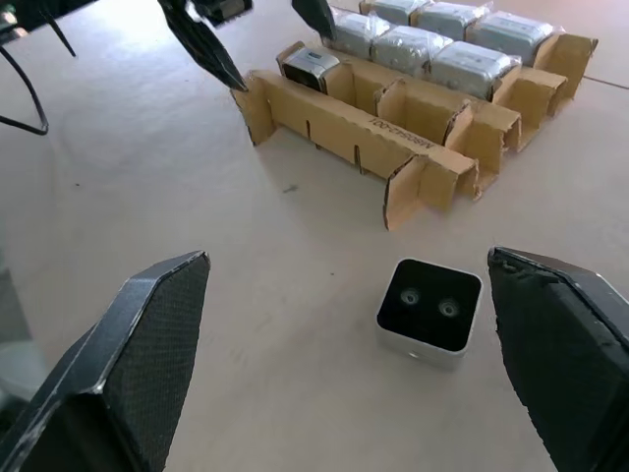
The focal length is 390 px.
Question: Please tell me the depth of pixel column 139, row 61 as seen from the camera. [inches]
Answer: 17.4 inches

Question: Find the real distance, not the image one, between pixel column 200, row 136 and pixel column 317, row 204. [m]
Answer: 0.135 metres

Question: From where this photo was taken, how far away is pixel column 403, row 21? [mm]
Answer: 300 millimetres

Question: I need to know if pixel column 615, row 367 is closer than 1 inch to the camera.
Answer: no

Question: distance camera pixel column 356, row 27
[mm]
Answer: 289 millimetres

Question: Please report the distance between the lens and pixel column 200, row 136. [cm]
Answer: 32.6 centimetres

